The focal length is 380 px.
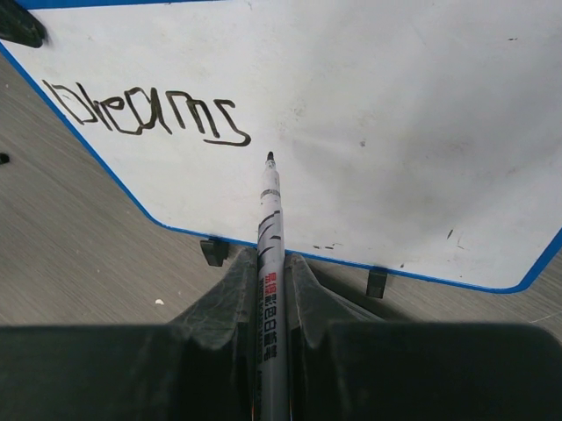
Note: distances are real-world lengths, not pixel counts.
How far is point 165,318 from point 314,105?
302mm

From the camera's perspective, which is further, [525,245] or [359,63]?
[525,245]

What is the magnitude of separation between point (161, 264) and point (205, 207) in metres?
0.131

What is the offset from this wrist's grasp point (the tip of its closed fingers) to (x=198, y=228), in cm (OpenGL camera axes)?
(-6.7, 0.5, -17.4)

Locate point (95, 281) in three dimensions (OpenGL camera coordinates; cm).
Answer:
(-20.5, -7.9, -41.6)

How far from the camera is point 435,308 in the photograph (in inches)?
11.64

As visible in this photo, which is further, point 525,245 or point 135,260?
point 135,260

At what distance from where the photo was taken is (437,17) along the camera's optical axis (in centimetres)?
11.8

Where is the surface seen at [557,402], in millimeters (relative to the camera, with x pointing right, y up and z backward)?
(22, -16, -30)

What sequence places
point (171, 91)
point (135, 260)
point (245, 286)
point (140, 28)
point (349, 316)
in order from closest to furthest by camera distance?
point (349, 316)
point (245, 286)
point (140, 28)
point (171, 91)
point (135, 260)

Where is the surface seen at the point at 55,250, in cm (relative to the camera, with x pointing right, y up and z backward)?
(-25.8, -4.6, -43.2)

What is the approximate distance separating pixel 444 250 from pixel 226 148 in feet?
0.463

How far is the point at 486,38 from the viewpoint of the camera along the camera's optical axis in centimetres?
11.8

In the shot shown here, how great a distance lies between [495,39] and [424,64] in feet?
0.074

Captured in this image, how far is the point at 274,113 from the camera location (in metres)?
0.178

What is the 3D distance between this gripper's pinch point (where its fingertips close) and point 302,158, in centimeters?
7.0

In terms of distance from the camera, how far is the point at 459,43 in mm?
122

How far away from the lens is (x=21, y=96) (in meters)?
0.428

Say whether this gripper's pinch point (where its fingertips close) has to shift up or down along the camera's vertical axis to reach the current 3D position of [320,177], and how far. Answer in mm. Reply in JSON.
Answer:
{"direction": "up", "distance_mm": 38}

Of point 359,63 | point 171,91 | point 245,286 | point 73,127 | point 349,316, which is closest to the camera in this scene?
point 349,316

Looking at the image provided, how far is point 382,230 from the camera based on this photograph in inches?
9.13

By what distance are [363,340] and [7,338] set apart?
0.106 ft

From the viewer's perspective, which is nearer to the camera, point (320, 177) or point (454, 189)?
point (454, 189)

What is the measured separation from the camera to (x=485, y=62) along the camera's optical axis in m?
0.125

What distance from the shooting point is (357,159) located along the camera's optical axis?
7.29 inches

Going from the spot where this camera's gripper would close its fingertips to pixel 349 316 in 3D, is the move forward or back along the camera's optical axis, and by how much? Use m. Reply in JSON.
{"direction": "back", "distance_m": 0.065}
